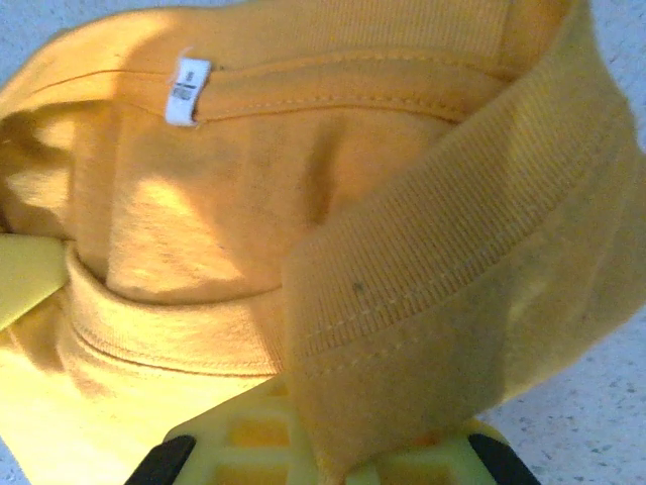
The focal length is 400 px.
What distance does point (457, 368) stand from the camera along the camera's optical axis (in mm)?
64

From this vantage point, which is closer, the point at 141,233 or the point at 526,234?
the point at 526,234

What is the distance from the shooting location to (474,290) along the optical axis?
0.06 meters

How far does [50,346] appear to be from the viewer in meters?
0.13

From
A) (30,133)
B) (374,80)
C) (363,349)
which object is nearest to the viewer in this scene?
(363,349)

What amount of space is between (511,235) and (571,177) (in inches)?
0.67

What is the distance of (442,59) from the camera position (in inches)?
4.05

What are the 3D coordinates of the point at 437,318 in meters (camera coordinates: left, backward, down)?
(-0.018, -0.062, 0.011)

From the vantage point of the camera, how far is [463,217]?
6.8 cm

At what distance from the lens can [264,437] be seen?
0.232 feet

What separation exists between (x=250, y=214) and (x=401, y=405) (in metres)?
0.07

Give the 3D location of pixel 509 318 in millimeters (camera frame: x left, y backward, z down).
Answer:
(-31, -67, 12)

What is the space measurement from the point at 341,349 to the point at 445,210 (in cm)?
2.9

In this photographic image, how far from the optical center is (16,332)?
0.433 feet

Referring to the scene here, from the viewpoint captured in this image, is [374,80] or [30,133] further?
[30,133]

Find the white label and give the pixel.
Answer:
(189, 92)

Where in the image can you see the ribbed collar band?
(455, 253)

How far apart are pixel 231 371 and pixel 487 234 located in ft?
0.26

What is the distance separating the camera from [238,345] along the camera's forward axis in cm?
11.0
